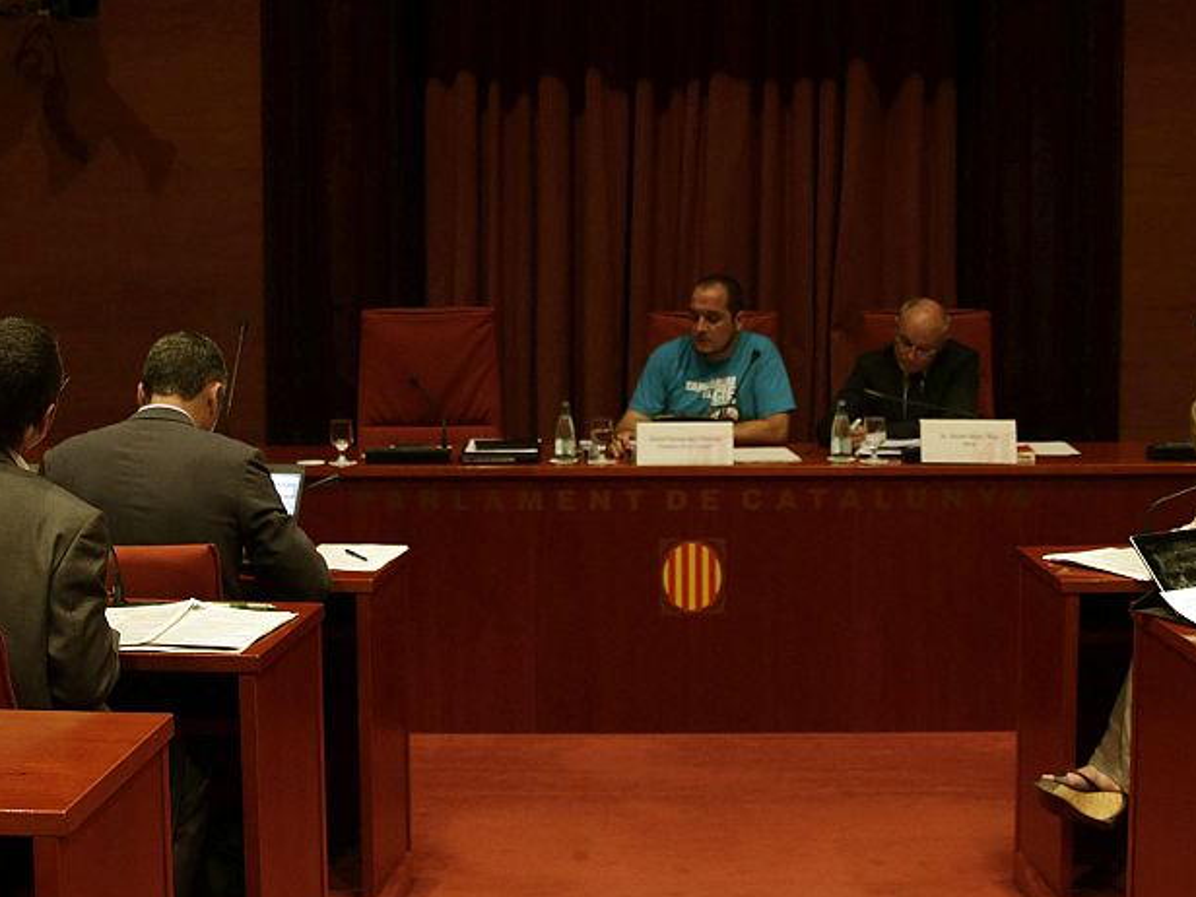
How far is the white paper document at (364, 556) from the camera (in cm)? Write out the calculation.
Edges: (317, 550), (409, 550)
True size ≈ 19.1 cm
Apparent size = 409 − 317 = 92 px
Focal length ≈ 1900 px
Distance = focal length × true size / apparent size = 1900 × 19.1 / 92 = 394.5 cm
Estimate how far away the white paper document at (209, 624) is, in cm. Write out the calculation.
Edges: (104, 616), (289, 619)
True size ≈ 28.5 cm
Apparent size = √((289 − 104)² + (619 − 616)²) = 185 px
Distance = focal length × true size / apparent size = 1900 × 28.5 / 185 = 292.7 cm
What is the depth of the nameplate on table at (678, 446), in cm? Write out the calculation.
Edges: (634, 444), (735, 444)
True size ≈ 26.2 cm
Apparent size = 735 − 634 = 101 px
Distance = focal length × true size / apparent size = 1900 × 26.2 / 101 = 492.9 cm
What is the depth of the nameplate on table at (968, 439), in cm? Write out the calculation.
Edges: (917, 443), (1019, 444)
True size ≈ 27.2 cm
Apparent size = √((1019 − 917)² + (444 − 443)²) = 102 px
Distance = focal length × true size / apparent size = 1900 × 27.2 / 102 = 506.7 cm
